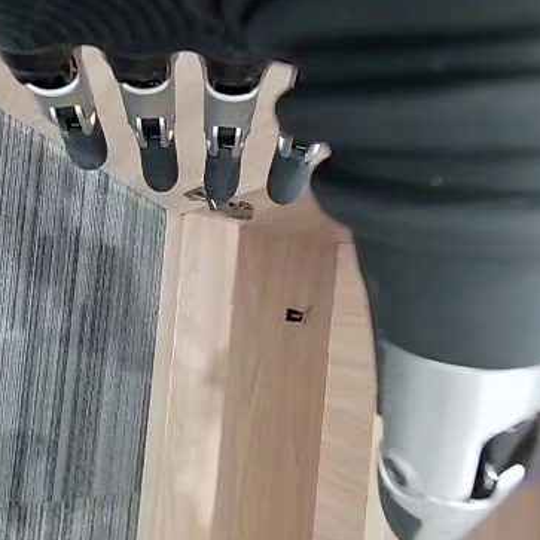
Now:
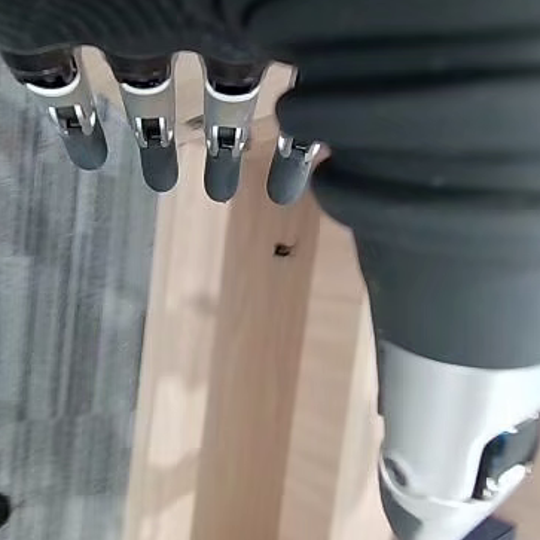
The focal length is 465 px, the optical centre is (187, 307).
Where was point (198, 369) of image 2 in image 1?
[207, 444]
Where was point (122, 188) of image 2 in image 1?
[124, 257]
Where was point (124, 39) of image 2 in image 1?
on the gripper
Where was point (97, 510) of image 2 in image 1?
out of view
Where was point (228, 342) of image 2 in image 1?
[239, 414]
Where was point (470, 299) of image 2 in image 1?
on the gripper
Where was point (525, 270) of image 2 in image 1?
on the gripper
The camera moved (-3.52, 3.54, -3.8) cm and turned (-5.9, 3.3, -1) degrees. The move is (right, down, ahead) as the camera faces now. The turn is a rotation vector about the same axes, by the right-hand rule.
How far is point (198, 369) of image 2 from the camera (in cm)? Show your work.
Same point in image 1: (207, 444)
Lens distortion: small
Without the rotation = (207, 444) rotated by (5.9, -3.3, 1) degrees = (178, 393)
Shift in y = 393 - 369 = 24 px
Pixels from centre = 393 - 307 = 86 px
Depth = (focal length * move down - pixels from centre * move ahead) / shift = (465 * 3.54 - 86 * (-3.8)) / 24 = (1646.1 - (-326.8)) / 24 = 1972.9 / 24 = 82.2 cm
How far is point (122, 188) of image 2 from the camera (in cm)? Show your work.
Same point in image 1: (124, 257)
Lens distortion: small
Without the rotation = (124, 257) rotated by (5.9, -3.3, 1) degrees = (96, 206)
Shift in x = 96 - 122 = -26 px
Pixels from centre = 96 - 187 = -91 px
Depth = (focal length * move right - pixels from centre * move ahead) / shift = (465 * (-3.52) - (-91) * (-3.8)) / (-26) = (-1636.8 - 345.8) / (-26) = -1982.6 / (-26) = 76.3 cm
